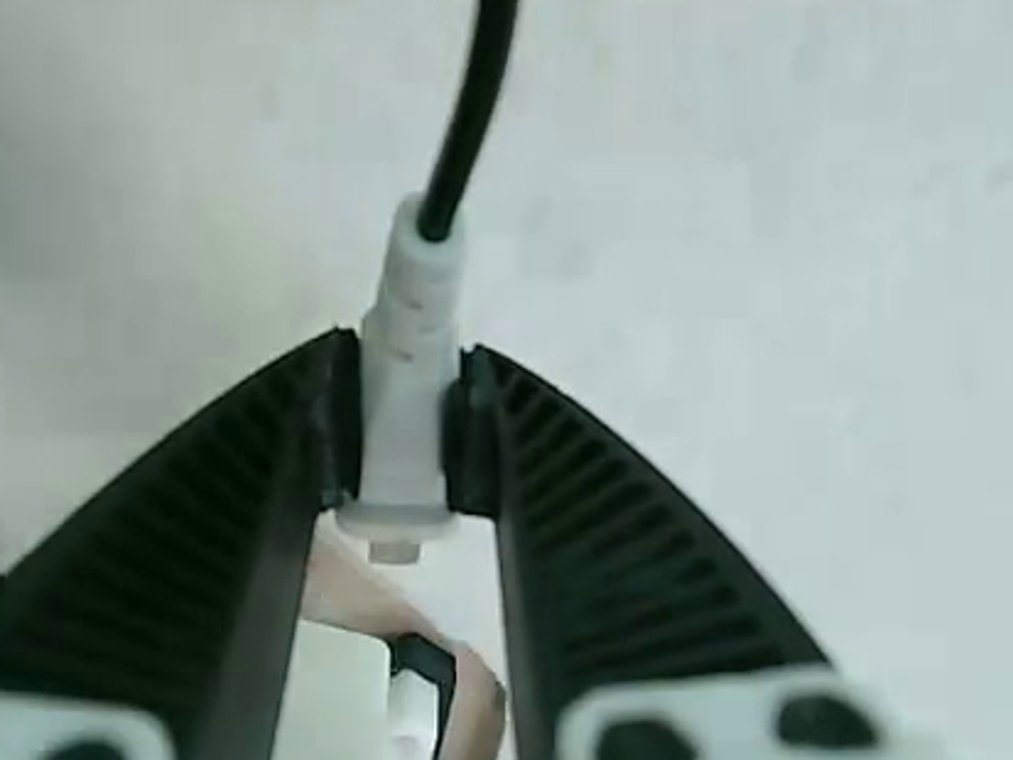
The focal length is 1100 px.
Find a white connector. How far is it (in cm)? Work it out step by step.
Position in the image: (413, 319)
Edges: (361, 378), (455, 382)
Apparent span = √((455 - 361)² + (382 - 378)²) = 94 px
Real span ≈ 1.1 cm
Depth = focal length · real span / apparent span = 1100 · 1.1 / 94 = 12.9 cm
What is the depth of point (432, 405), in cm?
13.0
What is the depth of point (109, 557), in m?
0.095
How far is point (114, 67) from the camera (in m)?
0.201
